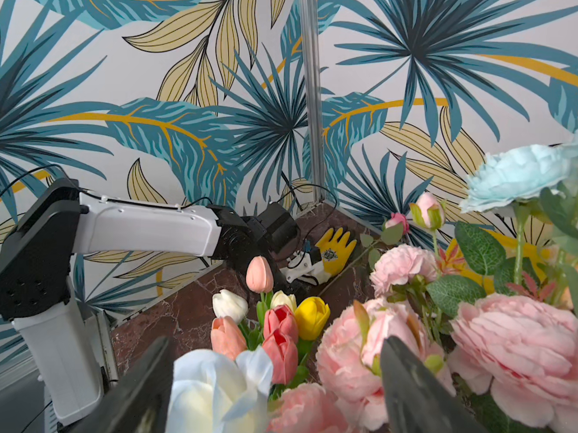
From the camera's view, which side of the gripper, left or right, is opposite the side the pale pink bloom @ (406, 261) is on? -> Left
To make 'the pink peony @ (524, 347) is ___ the camera than the pale pink bloom' false, which would you put in the blank, farther from or closer to? -> Farther from
If a bug swapped left and right in a detector, which object would it wrongly call the left one, the pale pink bloom or the pink peony? -> The pink peony
Should a centred tool travel away from or towards the left side of the frame to grab the pink peony? -> Away from
Suppose a radar at the camera lens pinged once. Would the echo off the pink peony arrive before the echo off the pale pink bloom? -> Yes
Ranking the objects by how close they appear to the image's bottom edge, closest first, does the pale pink bloom rank above the pink peony? -> No
